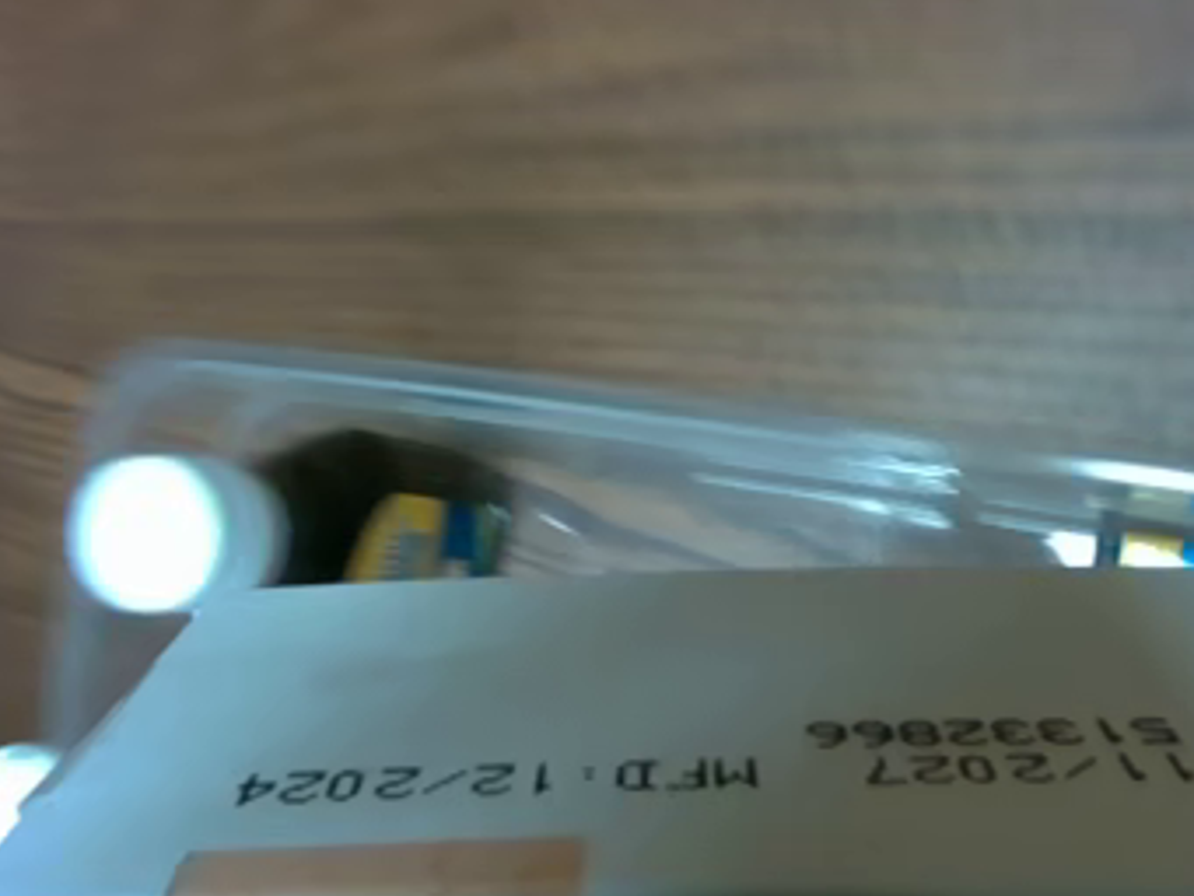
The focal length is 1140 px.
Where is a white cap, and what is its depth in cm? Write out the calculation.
Pixel: (169, 512)
Opposite edges: (68, 533), (281, 533)
Size in the image = 281 - 68 = 213 px
Real size ≈ 3.9 cm
Distance from the camera = focal length * real size / size in the image = 1140 * 3.9 / 213 = 20.9 cm
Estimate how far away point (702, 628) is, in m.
0.079
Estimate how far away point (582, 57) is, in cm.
30.8
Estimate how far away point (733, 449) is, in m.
0.301
